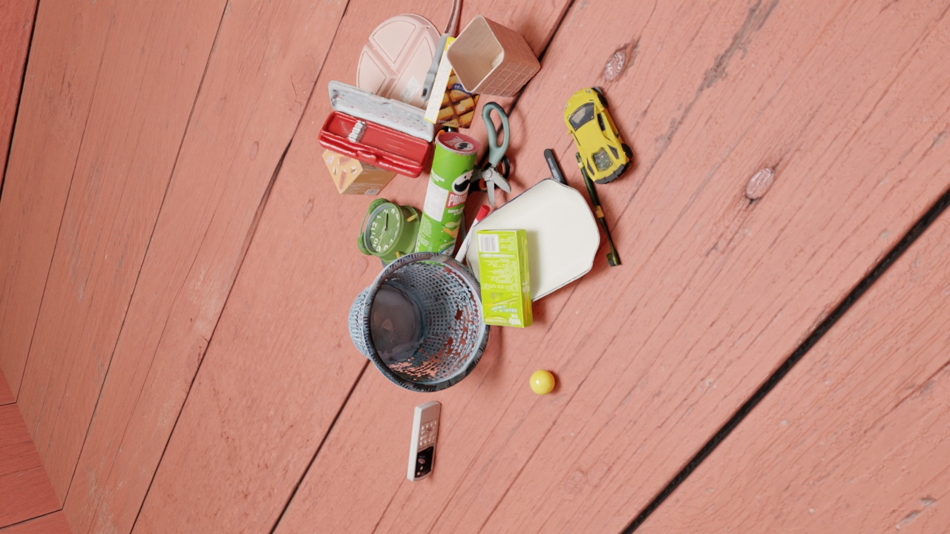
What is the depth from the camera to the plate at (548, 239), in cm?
108.8
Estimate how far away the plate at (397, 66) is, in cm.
127.1
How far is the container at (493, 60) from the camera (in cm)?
107.4
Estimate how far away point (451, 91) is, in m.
1.124
